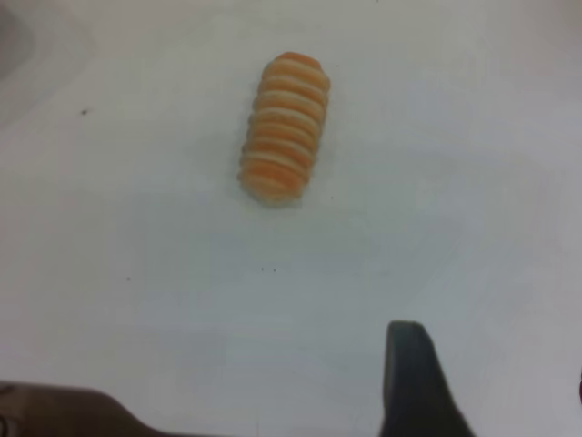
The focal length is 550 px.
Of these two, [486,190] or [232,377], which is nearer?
[232,377]

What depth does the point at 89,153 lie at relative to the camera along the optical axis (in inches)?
19.46

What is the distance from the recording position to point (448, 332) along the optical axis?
1.388 feet

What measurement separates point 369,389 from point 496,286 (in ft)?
0.43

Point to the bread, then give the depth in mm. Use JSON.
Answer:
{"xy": [283, 127], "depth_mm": 455}

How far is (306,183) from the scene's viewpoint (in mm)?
459

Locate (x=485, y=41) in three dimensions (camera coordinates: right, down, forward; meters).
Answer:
(0.196, -0.179, 0.550)

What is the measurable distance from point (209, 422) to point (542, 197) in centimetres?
32.7

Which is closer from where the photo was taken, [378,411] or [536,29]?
[378,411]

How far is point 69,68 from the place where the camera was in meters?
0.54

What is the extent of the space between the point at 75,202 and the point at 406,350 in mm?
410

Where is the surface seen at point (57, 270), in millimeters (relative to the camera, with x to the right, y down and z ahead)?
(-183, 38, 446)

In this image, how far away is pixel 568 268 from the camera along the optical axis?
0.45 meters

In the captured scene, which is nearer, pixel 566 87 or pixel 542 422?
pixel 542 422

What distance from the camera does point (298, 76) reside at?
18.98 inches

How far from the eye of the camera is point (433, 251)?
0.45m

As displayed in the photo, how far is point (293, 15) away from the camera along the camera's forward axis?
566mm

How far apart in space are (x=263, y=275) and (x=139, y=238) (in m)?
0.11
